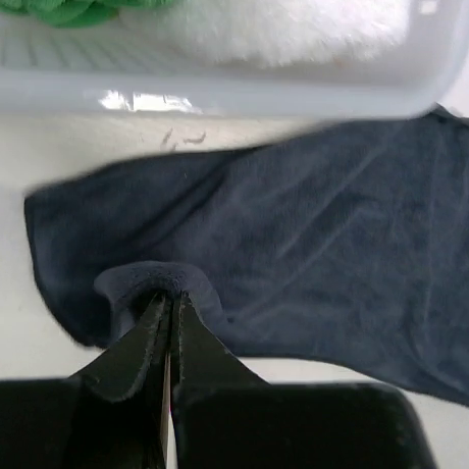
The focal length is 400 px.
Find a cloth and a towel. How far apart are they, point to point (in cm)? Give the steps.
Cloth: pixel (61, 2), depth ≈ 15.7 cm
Towel: pixel (263, 22), depth ≈ 16.1 cm
Difference in the image plane ≈ 8.1 cm
Depth difference = 16.1 − 15.7 = 0.4 cm
Straight-line distance = √(difference in the image plane² + depth difference²) = √(8.1² + 0.4²) = 8.1 cm
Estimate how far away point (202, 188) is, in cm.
27.1
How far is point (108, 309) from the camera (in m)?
0.265
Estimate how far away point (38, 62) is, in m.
0.139
